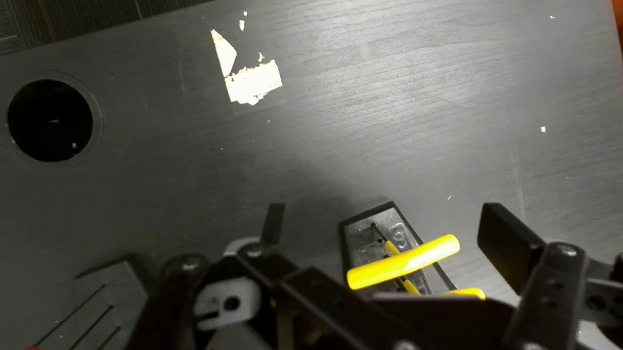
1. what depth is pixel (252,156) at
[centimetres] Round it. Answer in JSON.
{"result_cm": 33}
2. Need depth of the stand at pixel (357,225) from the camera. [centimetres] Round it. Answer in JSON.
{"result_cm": 34}
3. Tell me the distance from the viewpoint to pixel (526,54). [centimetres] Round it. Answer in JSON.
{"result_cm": 34}
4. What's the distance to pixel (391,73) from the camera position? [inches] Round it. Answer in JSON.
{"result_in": 13}
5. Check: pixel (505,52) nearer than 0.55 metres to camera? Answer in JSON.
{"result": true}
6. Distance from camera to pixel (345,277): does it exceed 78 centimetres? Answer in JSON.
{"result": false}
